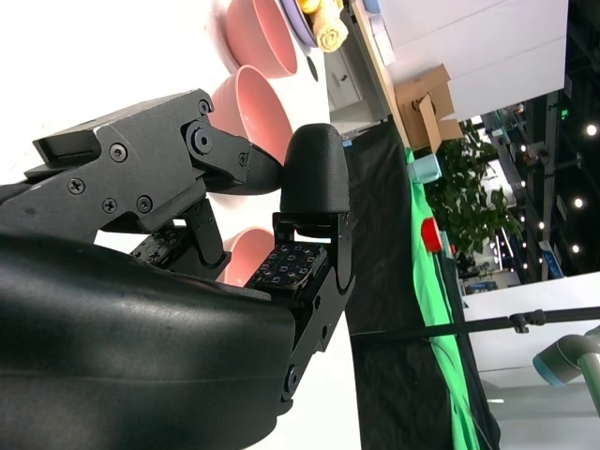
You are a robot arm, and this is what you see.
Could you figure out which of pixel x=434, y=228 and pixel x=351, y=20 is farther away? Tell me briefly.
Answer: Pixel x=351, y=20 is further.
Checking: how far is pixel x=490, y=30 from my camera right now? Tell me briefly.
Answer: I'd say 2.07 m.
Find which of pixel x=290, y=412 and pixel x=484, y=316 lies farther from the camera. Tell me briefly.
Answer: I'd go with pixel x=484, y=316.
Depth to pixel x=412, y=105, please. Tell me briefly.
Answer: Its depth is about 2.14 m.
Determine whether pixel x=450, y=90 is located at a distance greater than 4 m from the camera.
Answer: Nope.
